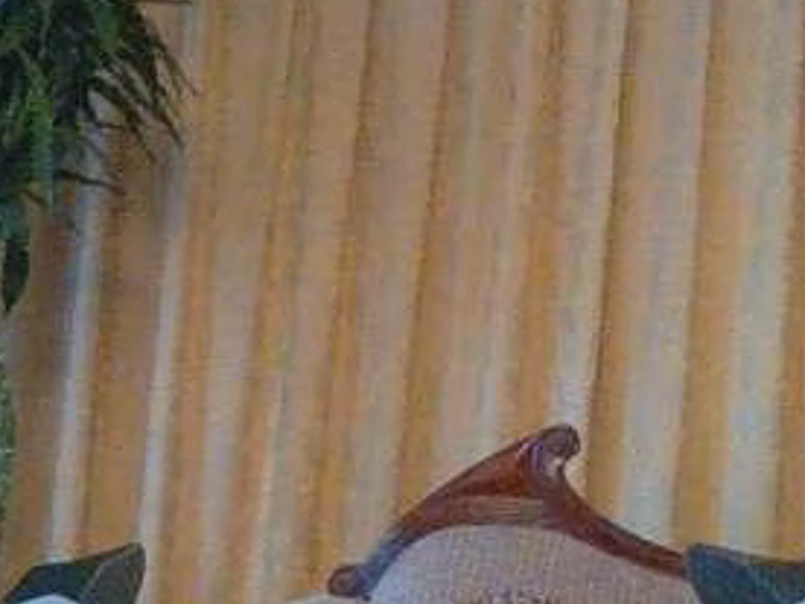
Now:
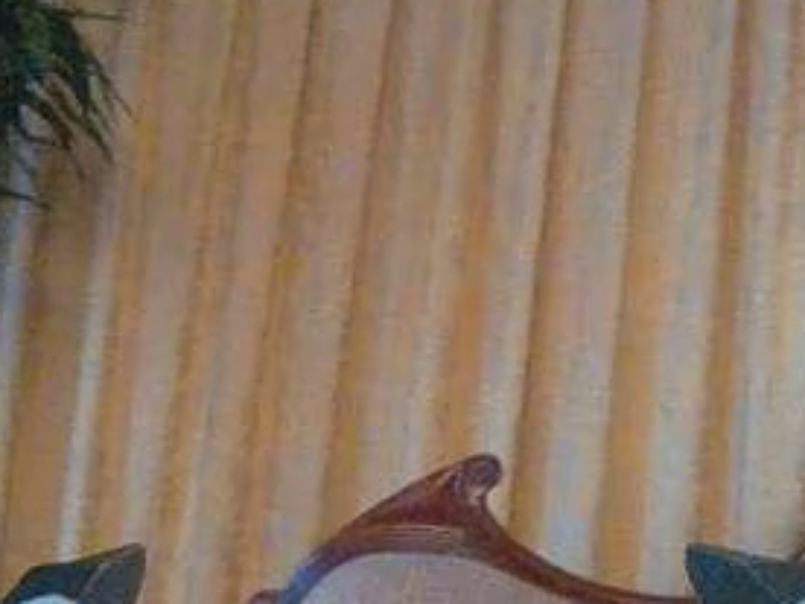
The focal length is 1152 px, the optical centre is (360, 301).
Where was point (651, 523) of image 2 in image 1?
[731, 490]
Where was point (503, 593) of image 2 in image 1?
[583, 564]
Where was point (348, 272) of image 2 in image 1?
[418, 247]
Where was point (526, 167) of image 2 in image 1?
[594, 136]
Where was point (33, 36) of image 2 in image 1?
[100, 22]
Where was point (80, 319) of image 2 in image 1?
[154, 301]
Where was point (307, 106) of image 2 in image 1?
[372, 82]
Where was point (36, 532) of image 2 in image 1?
[120, 512]
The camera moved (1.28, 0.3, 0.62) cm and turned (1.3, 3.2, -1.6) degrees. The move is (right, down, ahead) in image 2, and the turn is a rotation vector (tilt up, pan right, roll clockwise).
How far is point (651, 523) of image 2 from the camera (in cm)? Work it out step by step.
Match in image 1: (731, 490)
Lens distortion: small
With the camera's turn undone = (731, 490) rotated by (-1.3, -3.2, 1.6) degrees = (657, 523)
Parallax in x = 657 - 651 = 6 px, too small to triangulate
Depth ≈ 231.8 cm
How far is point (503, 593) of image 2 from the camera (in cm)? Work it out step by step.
Match in image 1: (583, 564)
Lens distortion: small
With the camera's turn undone = (583, 564) rotated by (-1.3, -3.2, 1.6) degrees = (510, 594)
Parallax in x = 510 - 503 = 7 px, too small to triangulate
Depth ≈ 175.8 cm
